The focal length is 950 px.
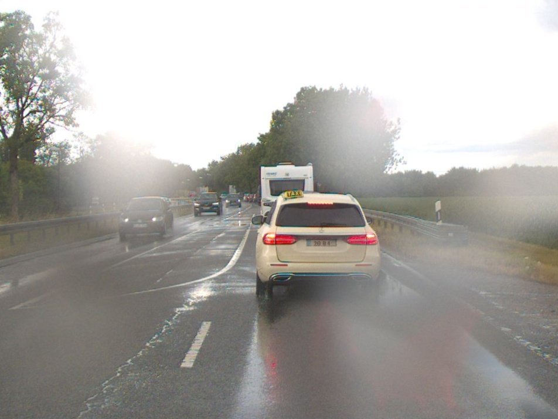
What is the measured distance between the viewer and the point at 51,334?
10.5 meters

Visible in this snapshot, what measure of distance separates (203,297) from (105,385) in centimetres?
638

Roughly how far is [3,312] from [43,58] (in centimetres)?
3919

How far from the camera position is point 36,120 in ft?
170

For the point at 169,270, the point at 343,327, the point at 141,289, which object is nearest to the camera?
the point at 343,327

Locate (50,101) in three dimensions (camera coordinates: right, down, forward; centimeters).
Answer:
(-1215, -548, 5085)

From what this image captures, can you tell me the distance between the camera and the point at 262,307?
13102 mm

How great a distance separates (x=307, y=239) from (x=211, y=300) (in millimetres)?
1789

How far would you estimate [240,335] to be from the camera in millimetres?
10141

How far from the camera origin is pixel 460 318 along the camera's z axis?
37.3ft

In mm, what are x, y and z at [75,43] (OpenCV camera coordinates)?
(-10245, -7987, 48198)

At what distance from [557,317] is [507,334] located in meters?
1.89

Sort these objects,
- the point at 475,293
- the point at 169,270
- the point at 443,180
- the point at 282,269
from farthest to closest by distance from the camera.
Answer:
1. the point at 443,180
2. the point at 169,270
3. the point at 475,293
4. the point at 282,269

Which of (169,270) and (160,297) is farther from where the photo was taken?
(169,270)

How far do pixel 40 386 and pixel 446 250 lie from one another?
1454 cm

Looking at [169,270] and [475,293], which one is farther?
[169,270]

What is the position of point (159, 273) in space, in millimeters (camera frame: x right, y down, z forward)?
(-2305, 1172, 18577)

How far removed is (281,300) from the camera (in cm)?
1330

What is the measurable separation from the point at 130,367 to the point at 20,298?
22.2 ft

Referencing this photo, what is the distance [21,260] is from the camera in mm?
24128

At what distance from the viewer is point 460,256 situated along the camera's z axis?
19.5 meters

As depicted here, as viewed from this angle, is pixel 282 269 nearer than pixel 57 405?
No

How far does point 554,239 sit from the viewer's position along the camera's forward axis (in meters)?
36.1
